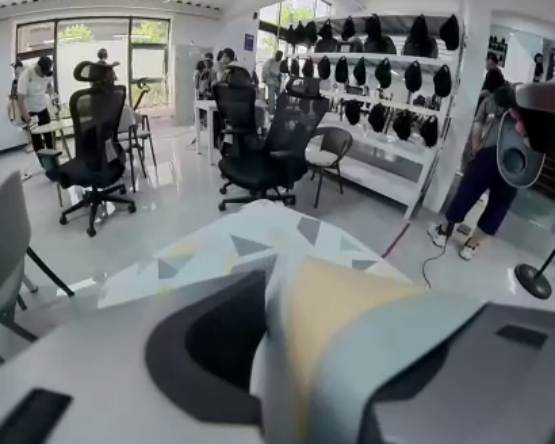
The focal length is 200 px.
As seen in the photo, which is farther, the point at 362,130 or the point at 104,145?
the point at 362,130

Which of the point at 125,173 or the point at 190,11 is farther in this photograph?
the point at 190,11

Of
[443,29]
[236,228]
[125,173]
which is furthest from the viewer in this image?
[125,173]

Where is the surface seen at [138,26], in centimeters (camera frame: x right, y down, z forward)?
(-313.9, -393.1, 263.2)

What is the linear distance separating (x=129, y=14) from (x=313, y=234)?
5.50 metres

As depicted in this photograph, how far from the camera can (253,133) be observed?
1.55 meters

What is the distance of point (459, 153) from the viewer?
1.50 metres

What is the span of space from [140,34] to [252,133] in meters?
4.43

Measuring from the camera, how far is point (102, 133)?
1097mm

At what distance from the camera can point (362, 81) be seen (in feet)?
4.90

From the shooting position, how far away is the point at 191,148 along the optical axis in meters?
2.88

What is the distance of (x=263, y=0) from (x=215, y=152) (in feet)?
10.03

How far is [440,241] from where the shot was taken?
1.46m

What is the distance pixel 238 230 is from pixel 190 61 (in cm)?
472.7

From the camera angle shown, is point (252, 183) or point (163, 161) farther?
point (163, 161)

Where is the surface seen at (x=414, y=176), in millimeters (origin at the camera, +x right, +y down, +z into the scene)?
(1563, -456, 1995)

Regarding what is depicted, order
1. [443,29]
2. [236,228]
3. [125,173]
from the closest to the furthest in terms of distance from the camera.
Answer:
[236,228] < [443,29] < [125,173]

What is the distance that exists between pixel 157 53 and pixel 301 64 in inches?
149.76

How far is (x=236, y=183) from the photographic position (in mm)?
1290

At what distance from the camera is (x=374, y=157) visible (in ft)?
7.53

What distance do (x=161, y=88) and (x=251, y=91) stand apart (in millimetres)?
4128

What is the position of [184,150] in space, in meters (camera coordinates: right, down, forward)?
(-1.401, -1.006, 2.779)

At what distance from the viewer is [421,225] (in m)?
1.71
